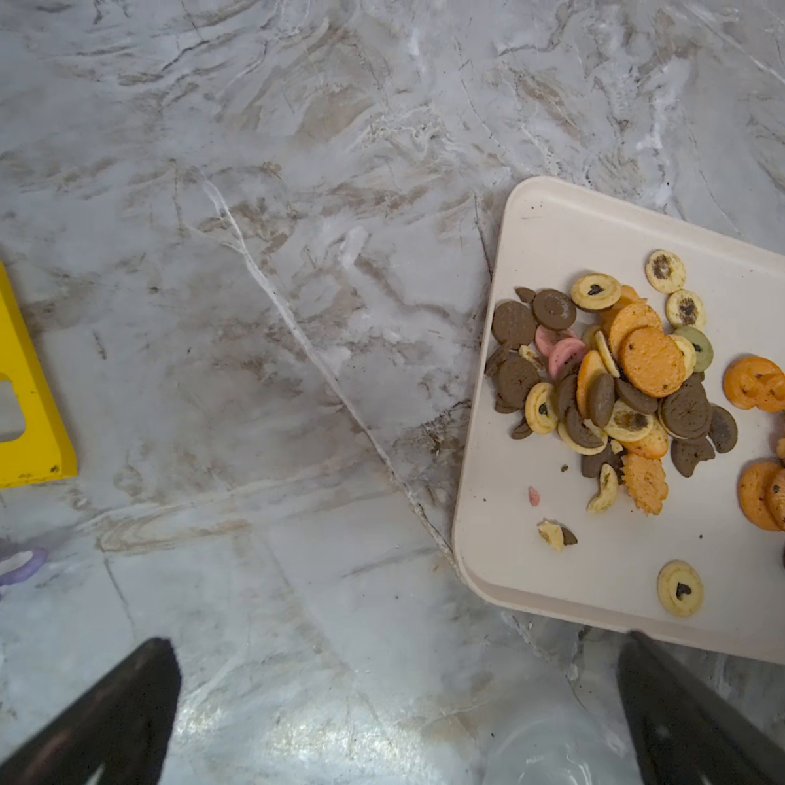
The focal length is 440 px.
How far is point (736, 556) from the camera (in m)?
0.290
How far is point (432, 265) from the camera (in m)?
0.292
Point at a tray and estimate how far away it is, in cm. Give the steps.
Location: (570, 230)
Edge pixels: (701, 648), (780, 255)
Size in pixels = √((780 - 701)² + (648 - 255)²) = 401 px
Actual size ≈ 27.6 cm
Distance = focal length × actual size / size in pixels = 440 × 27.6 / 401 = 30.3 cm
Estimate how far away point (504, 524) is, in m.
0.265
